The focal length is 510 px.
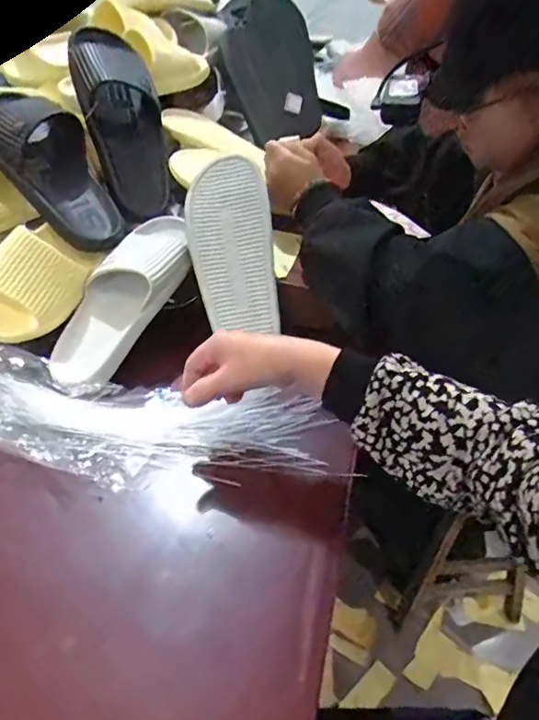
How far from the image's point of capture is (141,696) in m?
0.489

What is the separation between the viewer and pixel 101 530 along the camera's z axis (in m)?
0.507

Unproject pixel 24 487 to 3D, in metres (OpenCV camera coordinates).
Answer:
(-0.246, 0.128, 0.515)

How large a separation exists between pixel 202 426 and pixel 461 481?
28.3cm

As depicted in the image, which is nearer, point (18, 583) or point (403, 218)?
point (18, 583)

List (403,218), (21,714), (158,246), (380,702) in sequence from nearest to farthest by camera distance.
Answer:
(21,714), (158,246), (403,218), (380,702)

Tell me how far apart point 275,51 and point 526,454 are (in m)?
0.906

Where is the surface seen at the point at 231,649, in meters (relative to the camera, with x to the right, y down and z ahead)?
(-0.037, 0.278, 0.493)

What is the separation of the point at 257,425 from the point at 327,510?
0.120m

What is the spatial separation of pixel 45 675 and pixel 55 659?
0.015 metres

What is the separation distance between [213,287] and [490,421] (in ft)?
1.220

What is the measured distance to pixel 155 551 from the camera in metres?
0.505

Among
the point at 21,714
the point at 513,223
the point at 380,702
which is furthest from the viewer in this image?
the point at 380,702

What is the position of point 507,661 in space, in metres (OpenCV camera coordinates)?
(0.532, 0.673, 1.148)

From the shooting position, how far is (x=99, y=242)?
25.99 inches

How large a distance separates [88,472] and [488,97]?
62.4cm

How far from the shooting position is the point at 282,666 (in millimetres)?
481

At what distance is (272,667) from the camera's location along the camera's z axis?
48.3 centimetres

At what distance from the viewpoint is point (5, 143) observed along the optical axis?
652 mm

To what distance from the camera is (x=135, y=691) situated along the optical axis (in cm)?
48.9

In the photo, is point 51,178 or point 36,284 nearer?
point 36,284

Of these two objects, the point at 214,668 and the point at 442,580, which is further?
the point at 442,580

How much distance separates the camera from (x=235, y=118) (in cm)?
96.2
